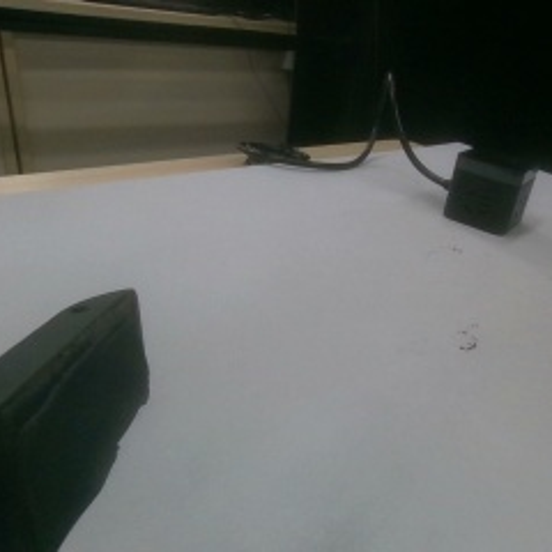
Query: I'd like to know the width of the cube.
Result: Close to 6.5 cm.
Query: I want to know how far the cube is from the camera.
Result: Maybe 41.5 cm.
